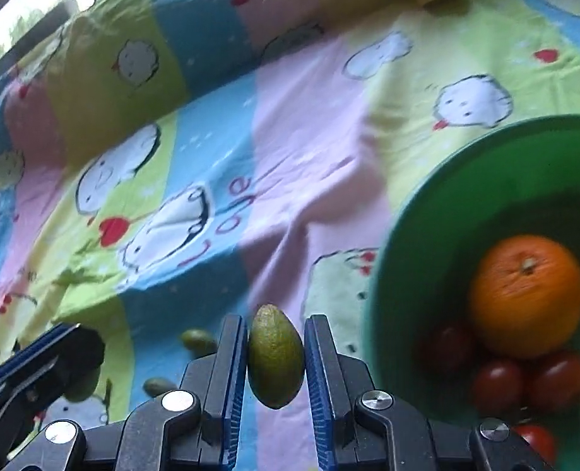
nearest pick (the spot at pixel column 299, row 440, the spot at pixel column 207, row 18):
The spot at pixel column 299, row 440.
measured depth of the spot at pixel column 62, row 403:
28cm.
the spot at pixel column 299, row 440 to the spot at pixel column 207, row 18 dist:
52cm.
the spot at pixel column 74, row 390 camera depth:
13cm.
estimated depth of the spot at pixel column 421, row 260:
18cm.
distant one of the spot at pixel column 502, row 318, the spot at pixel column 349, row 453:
The spot at pixel column 502, row 318.
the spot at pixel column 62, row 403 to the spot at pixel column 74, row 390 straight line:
21cm.
